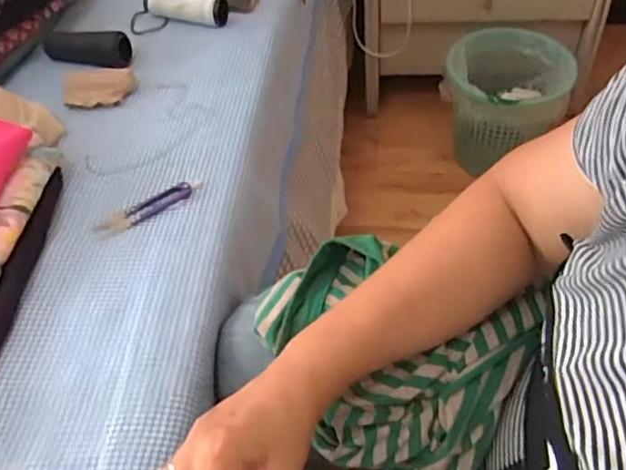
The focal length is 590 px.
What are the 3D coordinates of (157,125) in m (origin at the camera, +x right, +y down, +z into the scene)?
(-0.176, -0.125, 0.689)

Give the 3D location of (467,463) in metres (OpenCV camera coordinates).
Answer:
(0.113, 0.167, 0.429)

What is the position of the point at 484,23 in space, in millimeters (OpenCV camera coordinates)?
(363, -448, 1234)

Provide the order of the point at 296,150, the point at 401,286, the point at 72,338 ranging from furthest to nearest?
1. the point at 296,150
2. the point at 72,338
3. the point at 401,286

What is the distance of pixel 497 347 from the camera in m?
0.449

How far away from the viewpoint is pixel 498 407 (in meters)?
0.444

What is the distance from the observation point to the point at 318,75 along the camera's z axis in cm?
103.3

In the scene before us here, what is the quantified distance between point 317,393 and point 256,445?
5.3cm

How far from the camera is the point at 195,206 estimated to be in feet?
2.027

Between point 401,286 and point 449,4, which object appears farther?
point 449,4

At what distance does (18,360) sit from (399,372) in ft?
1.022

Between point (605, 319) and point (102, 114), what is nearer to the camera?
point (605, 319)

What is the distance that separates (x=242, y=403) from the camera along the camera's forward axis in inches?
15.30

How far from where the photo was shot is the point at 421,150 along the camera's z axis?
137.7 cm

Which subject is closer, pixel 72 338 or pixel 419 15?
pixel 72 338

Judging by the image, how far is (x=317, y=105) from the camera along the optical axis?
39.33 inches

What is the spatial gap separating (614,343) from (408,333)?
15.7 centimetres

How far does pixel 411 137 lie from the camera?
4.573 feet

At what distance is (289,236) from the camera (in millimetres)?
792

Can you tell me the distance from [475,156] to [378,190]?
0.773 feet

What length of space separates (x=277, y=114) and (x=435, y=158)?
655 mm

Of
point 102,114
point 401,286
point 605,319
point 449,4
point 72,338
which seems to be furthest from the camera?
point 449,4

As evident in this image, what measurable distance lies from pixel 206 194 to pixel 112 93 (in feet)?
0.652
